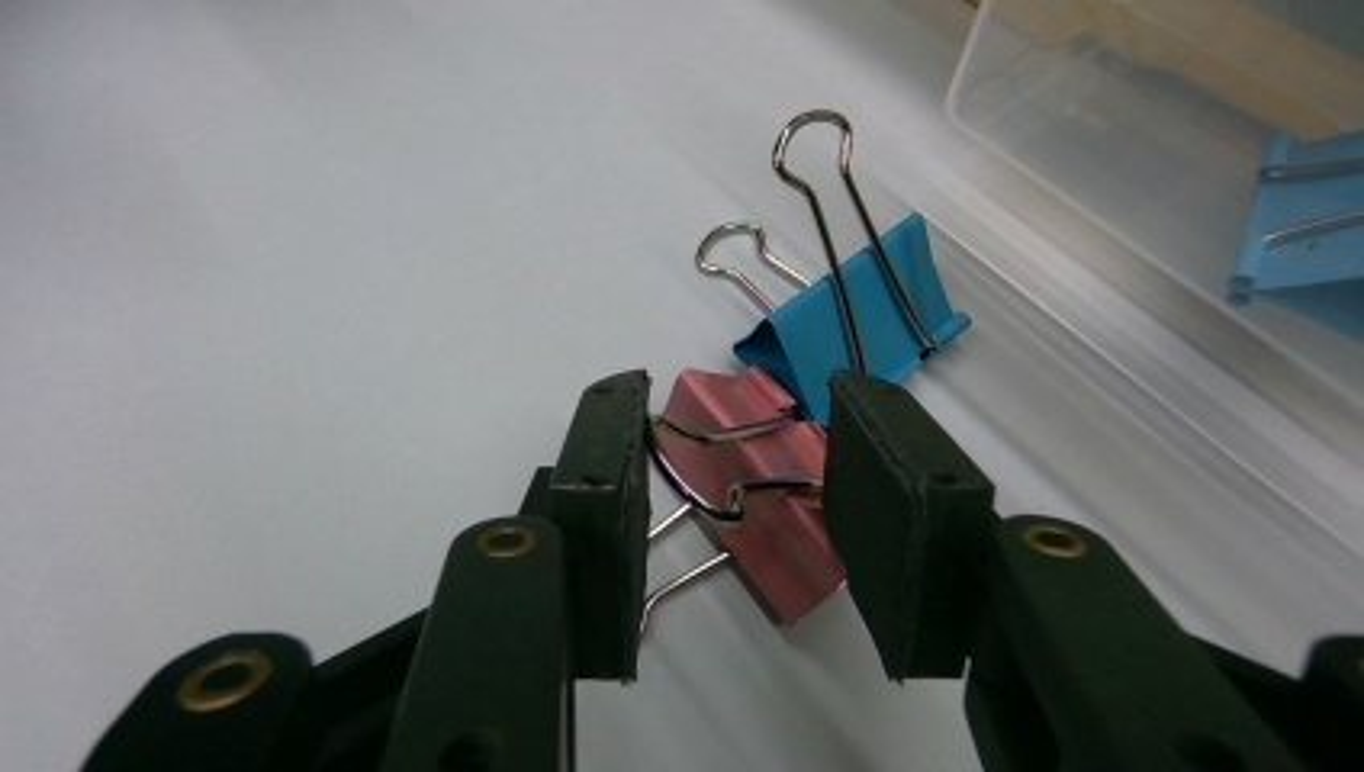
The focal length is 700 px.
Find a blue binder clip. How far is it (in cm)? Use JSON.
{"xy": [1301, 265], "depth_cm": 11.4}
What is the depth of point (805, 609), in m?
0.113
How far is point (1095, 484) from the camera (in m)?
0.131
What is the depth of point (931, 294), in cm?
14.0
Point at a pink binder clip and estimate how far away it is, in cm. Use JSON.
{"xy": [735, 448], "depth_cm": 11.4}
